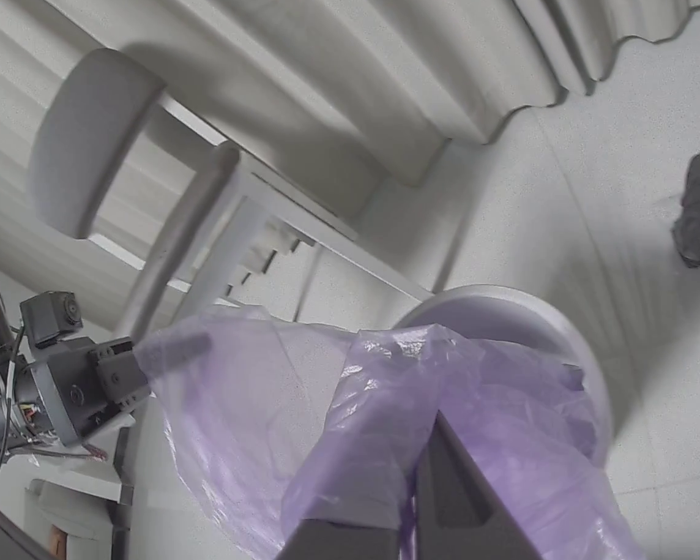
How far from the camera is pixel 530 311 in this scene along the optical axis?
8.36 inches

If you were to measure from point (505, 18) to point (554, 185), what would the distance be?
1.006 feet

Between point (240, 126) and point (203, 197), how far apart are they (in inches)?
16.92

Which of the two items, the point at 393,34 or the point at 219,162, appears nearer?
the point at 219,162

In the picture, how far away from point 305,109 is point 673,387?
2.851 ft

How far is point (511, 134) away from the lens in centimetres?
58.6

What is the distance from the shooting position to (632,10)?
0.316 metres

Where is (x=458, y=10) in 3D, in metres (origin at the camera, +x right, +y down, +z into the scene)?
(0.176, -0.471, 0.416)

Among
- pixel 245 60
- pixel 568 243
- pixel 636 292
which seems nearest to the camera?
pixel 636 292

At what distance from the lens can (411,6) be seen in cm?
41.9

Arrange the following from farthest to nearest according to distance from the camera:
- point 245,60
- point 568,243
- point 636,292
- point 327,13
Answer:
point 245,60 > point 327,13 > point 568,243 > point 636,292

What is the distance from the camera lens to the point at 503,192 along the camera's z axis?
0.554m

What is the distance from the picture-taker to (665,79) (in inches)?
12.82

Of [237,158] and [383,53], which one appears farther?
[383,53]

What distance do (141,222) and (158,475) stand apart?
1.435m

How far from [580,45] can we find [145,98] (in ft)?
2.781

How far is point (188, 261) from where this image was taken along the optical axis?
368mm

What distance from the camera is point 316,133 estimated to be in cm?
74.8

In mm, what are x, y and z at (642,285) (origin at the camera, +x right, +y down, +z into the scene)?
(383, 18, 314)

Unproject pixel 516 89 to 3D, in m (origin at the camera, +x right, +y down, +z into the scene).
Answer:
(0.331, -0.388, 0.518)

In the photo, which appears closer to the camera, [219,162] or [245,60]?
[219,162]

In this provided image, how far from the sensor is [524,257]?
0.473 metres

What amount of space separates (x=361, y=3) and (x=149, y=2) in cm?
47.2
